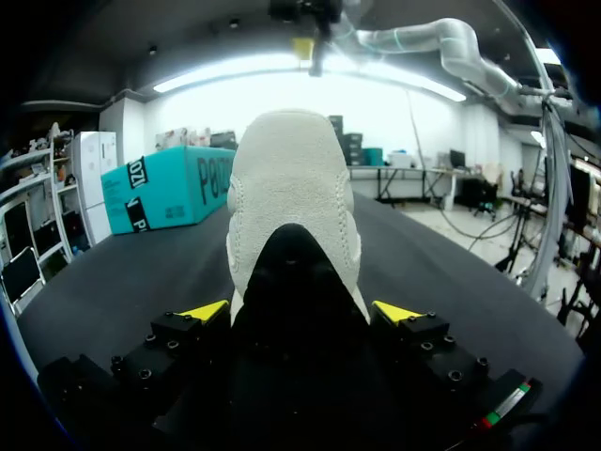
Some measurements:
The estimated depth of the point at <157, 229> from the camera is 0.347 m.
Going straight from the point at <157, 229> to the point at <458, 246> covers 0.535 m.
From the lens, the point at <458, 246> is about 0.196 m away.
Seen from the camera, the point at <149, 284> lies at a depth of 0.162 m.
